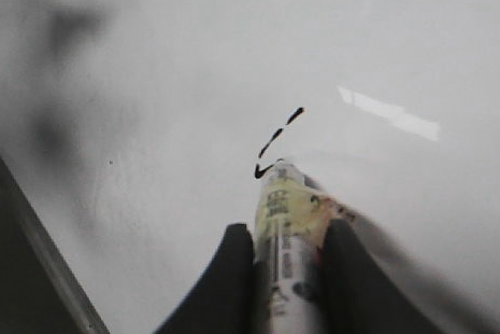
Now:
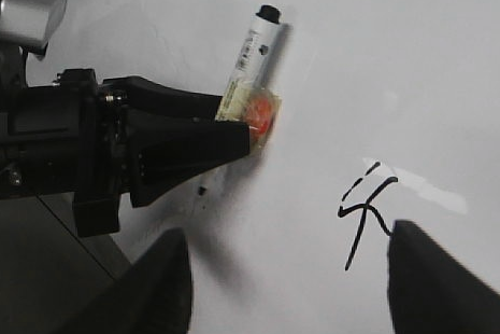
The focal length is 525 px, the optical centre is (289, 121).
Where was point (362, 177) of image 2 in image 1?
[283, 127]
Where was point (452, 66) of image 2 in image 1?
out of view
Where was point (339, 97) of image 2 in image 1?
[256, 21]
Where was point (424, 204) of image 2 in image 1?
[358, 162]
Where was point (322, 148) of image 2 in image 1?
[237, 88]
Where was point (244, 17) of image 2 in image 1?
out of view
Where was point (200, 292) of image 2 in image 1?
[111, 261]
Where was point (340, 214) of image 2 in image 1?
[258, 174]
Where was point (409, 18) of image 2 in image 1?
out of view
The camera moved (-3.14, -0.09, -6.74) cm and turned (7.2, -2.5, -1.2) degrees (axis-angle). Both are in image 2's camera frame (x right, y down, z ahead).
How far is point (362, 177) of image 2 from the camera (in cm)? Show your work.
Match in image 1: (283, 127)
Lens distortion: small
Corrected for the turn = (283, 127) rotated by (-7.2, 2.5, 1.2) degrees = (305, 194)
Disparity in x = 305 - 362 = -57 px
Pixels from centre = 305 - 289 = 16 px
Depth = (focal length * move right - pixels from centre * move ahead) / disparity = (525 * (-3.14) - 16 * (-6.74)) / (-57) = (-1648.5 - (-107.84)) / (-57) = -1540.66 / (-57) = 27.0 cm
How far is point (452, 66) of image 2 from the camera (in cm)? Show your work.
Match in image 1: out of view, so can't triangulate
Estimated depth: about 24.4 cm
